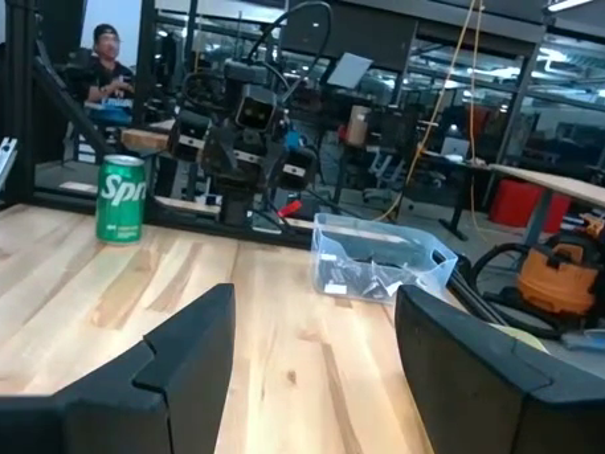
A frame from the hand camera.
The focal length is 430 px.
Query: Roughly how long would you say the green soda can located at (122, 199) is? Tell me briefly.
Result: Looks like 123 millimetres.
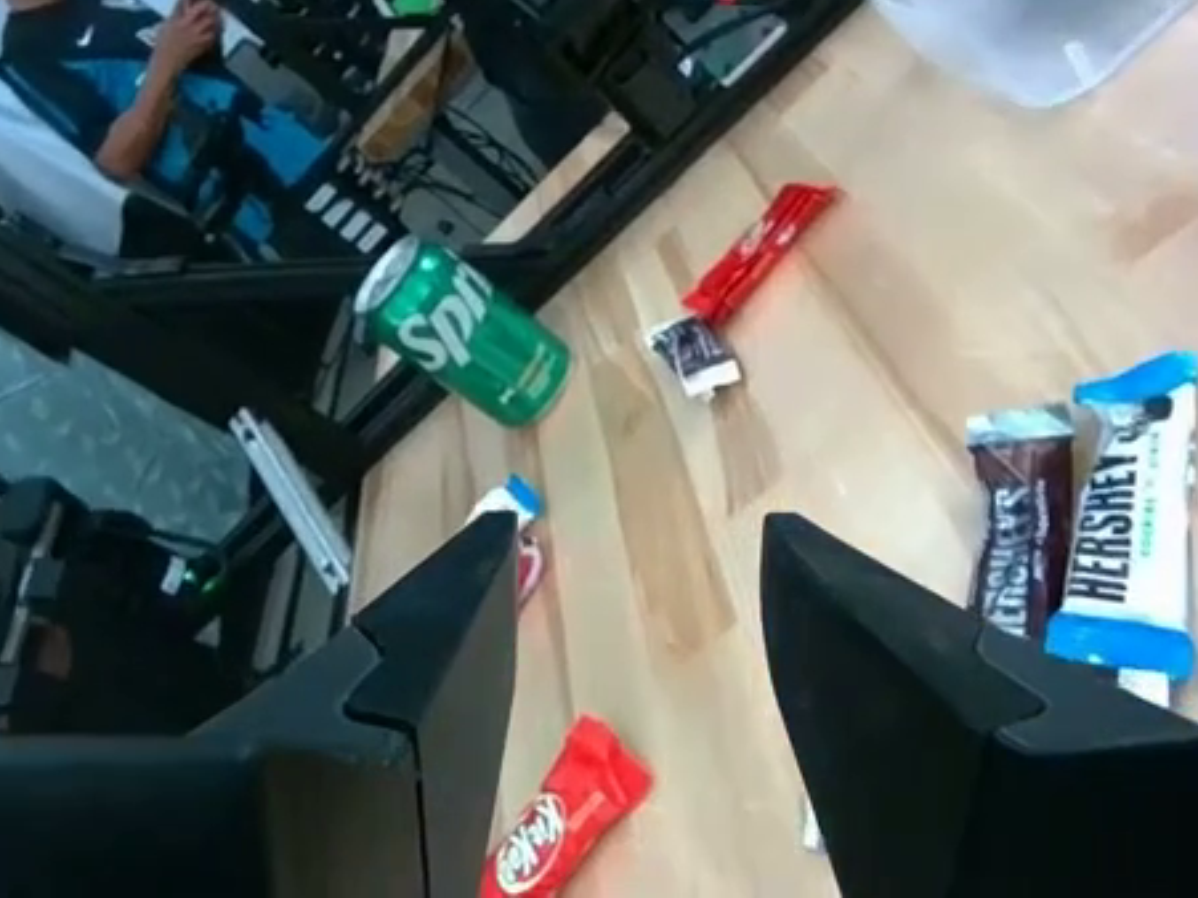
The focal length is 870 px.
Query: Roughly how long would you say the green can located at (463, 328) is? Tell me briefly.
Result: Looks like 131 millimetres.
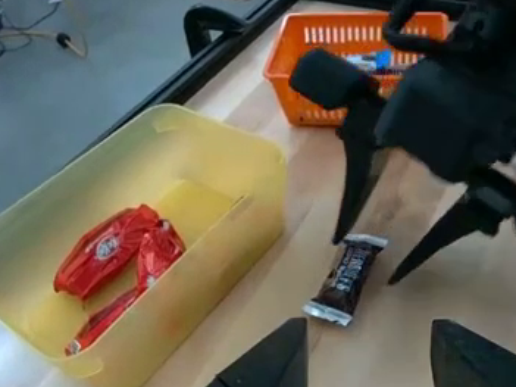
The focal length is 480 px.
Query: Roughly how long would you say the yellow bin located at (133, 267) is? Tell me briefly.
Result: Looks like 195 millimetres.
